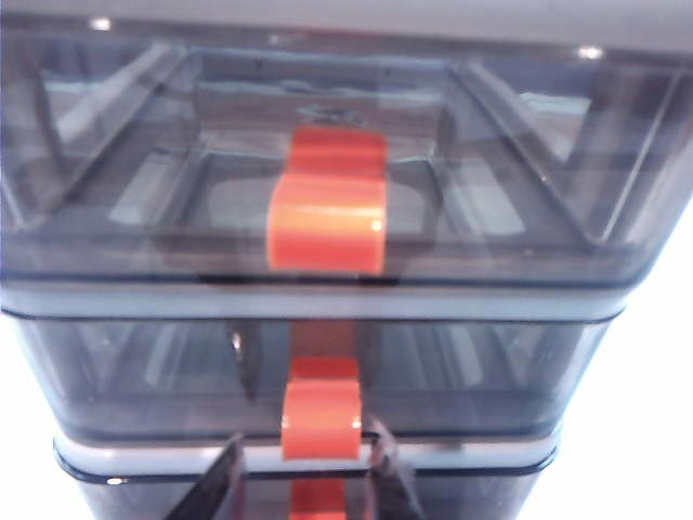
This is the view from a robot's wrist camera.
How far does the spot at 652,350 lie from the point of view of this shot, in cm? about 24.9 centimetres
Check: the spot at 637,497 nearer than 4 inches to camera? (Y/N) N
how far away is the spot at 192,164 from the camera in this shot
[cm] about 12.0 centimetres
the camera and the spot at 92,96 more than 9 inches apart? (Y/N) N
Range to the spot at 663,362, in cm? about 24.2 centimetres
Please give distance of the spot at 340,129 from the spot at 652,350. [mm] about 216 millimetres
